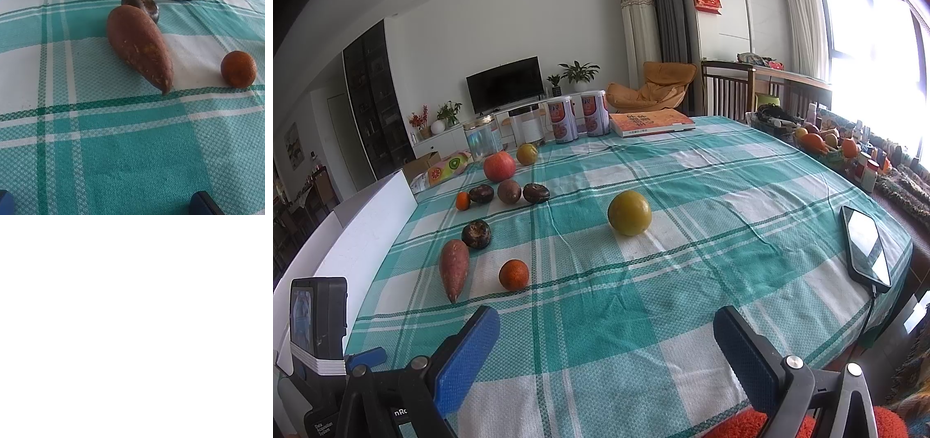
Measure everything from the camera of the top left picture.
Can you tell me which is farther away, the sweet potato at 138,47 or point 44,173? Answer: The sweet potato at 138,47.
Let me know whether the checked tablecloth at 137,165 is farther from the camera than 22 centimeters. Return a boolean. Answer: False
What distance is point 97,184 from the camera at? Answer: 11.0 centimeters.
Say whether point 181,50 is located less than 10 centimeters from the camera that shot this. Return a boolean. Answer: False
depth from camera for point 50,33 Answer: 19.4 centimeters.
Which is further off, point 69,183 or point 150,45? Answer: Point 150,45.
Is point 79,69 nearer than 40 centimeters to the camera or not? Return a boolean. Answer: True
